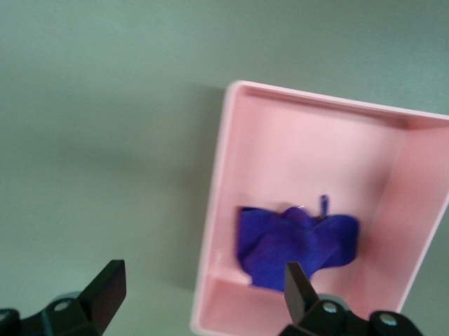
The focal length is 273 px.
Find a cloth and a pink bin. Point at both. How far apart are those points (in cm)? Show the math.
Cloth: at (295, 242), depth ≈ 35.2 cm
Pink bin: at (308, 140), depth ≈ 36.7 cm
Offset across the image ≈ 13.7 cm
Depth offset = 36.7 - 35.2 = 1.5 cm
Total distance = √(offset across the image² + depth offset²) = √(13.7² + 1.5²) = 13.8 cm
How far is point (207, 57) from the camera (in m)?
0.351
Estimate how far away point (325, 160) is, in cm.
37.3
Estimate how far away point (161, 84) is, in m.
0.366
